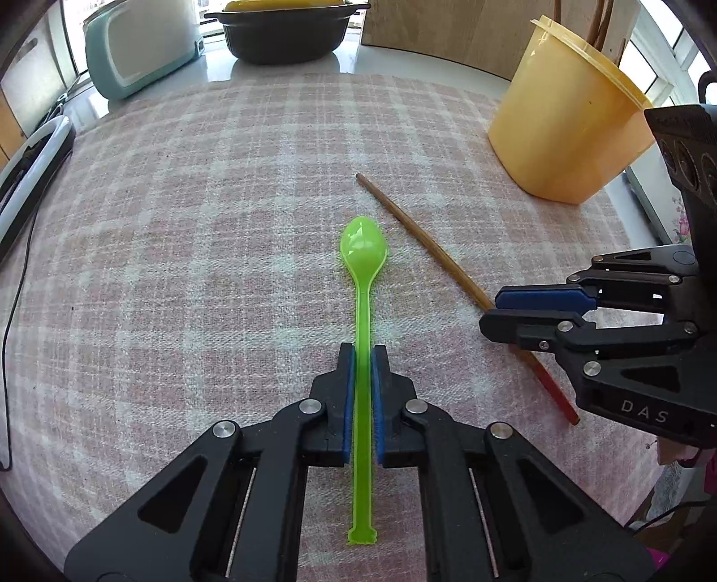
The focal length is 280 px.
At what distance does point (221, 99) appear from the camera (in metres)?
0.193

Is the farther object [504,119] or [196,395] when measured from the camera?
[504,119]

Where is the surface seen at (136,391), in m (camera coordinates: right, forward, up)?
(-0.116, 0.100, -0.057)

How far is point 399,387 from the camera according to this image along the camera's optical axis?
3.56 inches

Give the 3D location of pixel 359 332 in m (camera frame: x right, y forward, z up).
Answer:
(0.000, 0.126, -0.023)

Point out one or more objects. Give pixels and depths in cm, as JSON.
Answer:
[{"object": "pink-and-white checked tablecloth", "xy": [201, 223], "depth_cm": 14.2}, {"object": "translucent green plastic spoon", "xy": [362, 286], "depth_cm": 13.6}]

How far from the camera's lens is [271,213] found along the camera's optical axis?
0.151 metres

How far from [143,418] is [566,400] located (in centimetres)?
24.6

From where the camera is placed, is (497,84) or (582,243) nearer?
(582,243)

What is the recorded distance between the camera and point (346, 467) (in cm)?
10.6

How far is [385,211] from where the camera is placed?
0.164 meters

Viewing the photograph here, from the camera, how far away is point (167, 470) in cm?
4.4

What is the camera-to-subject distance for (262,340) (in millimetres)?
124

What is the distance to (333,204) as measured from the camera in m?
0.160

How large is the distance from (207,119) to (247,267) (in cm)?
15.5

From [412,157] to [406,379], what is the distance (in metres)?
0.160

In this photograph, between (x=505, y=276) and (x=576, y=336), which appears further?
(x=505, y=276)

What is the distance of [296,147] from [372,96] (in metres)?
0.107
